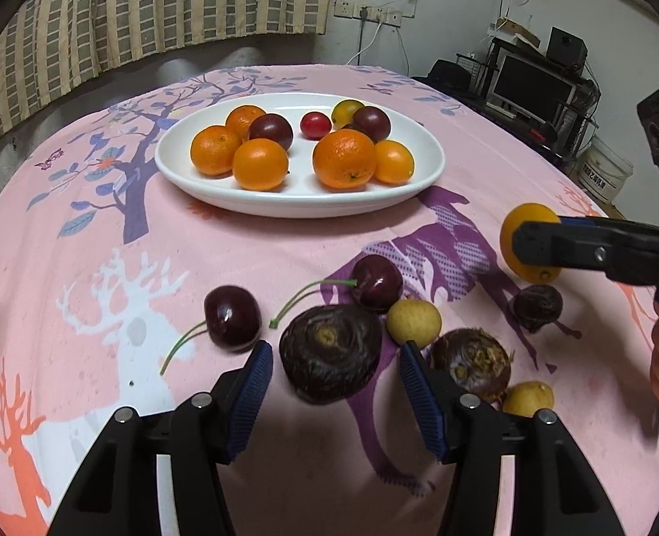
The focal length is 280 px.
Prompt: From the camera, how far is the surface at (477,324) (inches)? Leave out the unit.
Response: 5.6

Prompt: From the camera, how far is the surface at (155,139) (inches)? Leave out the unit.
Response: 10.3

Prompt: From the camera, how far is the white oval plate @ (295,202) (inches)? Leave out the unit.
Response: 5.5

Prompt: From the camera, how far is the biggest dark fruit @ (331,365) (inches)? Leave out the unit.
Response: 4.0

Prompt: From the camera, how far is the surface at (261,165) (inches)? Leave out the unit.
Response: 6.4

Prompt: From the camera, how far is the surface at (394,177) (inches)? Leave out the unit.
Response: 7.7

